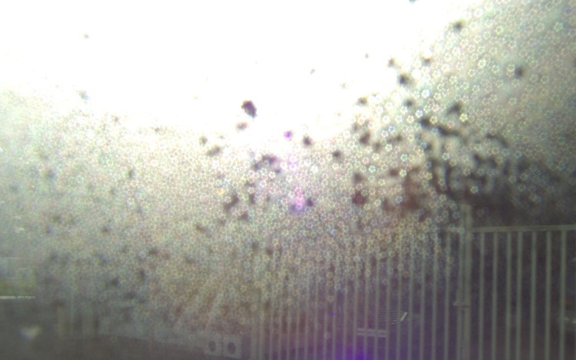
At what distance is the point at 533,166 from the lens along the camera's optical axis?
1609cm

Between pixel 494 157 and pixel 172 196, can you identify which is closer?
pixel 172 196

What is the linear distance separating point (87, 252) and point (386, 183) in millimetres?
11029

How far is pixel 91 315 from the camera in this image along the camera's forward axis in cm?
1035

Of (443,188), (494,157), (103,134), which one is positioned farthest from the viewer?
(443,188)

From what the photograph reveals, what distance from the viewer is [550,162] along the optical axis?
15768 millimetres

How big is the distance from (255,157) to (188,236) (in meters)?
4.88

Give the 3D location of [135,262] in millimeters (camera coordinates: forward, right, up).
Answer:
(11855, -3204, -1685)

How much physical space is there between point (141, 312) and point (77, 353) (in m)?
1.53

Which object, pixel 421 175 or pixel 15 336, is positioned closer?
pixel 15 336

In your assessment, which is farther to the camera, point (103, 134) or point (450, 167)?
point (450, 167)

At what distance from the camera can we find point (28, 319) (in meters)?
9.45

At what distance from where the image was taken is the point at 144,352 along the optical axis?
28.5 feet

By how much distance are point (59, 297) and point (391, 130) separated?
343 inches

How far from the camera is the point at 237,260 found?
932cm

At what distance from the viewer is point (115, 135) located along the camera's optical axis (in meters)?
11.7

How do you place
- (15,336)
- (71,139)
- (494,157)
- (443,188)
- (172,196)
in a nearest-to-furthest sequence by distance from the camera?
(15,336) < (71,139) < (172,196) < (494,157) < (443,188)

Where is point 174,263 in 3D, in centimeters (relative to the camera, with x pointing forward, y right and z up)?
(1022, -205, -148)

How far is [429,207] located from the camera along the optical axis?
69.1 ft

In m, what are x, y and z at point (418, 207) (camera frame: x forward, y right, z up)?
(21.33, 5.00, -1.02)

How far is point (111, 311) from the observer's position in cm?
1077

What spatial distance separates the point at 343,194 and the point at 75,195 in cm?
944

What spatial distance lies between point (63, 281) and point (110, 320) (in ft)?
3.61
